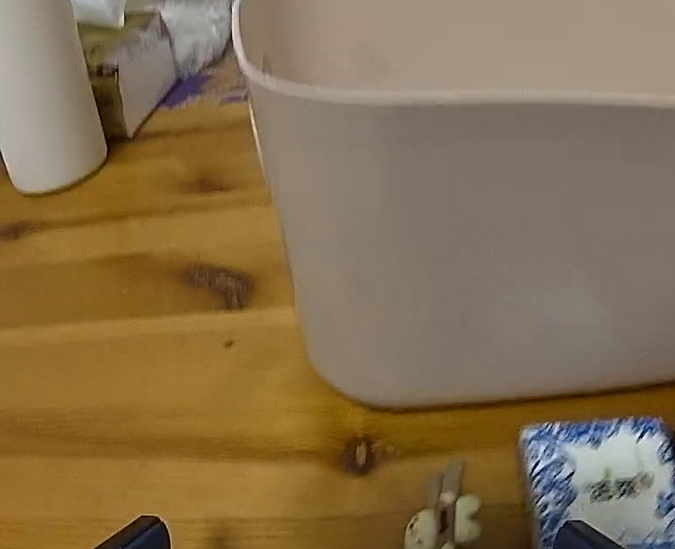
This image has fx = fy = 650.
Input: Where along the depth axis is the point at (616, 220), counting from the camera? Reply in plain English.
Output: Roughly 153 mm.
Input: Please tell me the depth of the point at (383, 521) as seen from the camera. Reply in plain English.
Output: 184 mm.
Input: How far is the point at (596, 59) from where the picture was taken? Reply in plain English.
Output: The camera is 324 mm from the point at (596, 59).
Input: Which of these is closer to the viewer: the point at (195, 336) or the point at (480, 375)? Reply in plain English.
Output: The point at (480, 375) is closer to the camera.
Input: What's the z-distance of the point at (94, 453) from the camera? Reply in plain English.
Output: The depth is 211 mm.
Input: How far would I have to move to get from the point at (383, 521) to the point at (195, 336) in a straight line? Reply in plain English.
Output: Somewhere around 112 mm.
